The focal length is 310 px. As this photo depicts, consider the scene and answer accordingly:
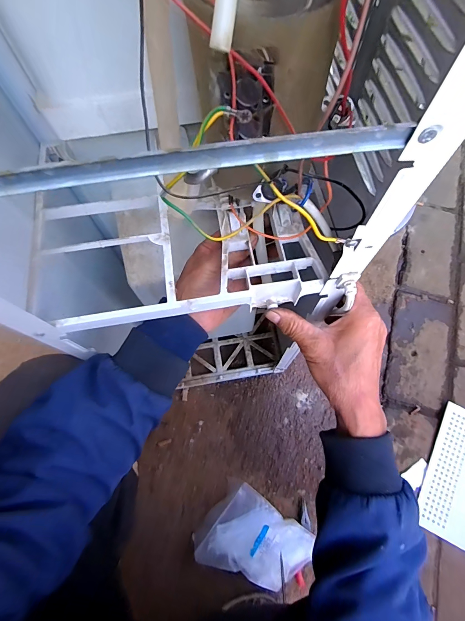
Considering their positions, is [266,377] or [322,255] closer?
[322,255]

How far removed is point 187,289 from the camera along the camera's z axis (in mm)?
330

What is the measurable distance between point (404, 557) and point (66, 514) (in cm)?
28.4

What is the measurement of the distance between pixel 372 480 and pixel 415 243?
2.765ft

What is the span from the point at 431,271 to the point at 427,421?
0.417 metres

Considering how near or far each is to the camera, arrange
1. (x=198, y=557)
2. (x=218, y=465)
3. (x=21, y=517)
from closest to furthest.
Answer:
(x=21, y=517), (x=198, y=557), (x=218, y=465)

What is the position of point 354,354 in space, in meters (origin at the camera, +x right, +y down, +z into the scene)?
(0.113, 0.040, 0.285)

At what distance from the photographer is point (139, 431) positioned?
322 mm

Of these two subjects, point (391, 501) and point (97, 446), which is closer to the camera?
point (391, 501)

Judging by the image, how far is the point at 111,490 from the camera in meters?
0.318

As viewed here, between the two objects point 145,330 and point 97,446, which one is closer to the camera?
point 97,446

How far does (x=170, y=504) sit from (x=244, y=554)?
18.1 centimetres

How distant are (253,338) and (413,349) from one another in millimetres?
413

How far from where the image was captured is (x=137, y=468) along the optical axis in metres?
0.690

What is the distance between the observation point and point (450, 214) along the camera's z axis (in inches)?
37.39

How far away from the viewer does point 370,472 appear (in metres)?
0.259

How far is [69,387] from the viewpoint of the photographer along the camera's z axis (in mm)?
309

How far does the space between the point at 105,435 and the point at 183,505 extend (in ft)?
1.566

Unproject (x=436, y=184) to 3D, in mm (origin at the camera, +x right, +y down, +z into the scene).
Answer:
(662, -408, 1001)

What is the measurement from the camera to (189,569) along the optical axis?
62.0 cm

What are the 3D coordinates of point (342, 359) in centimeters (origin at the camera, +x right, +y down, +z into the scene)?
(10.3, 4.6, 28.9)

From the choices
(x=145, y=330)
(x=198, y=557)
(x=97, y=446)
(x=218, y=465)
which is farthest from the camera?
(x=218, y=465)

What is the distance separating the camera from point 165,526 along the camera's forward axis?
2.144 ft
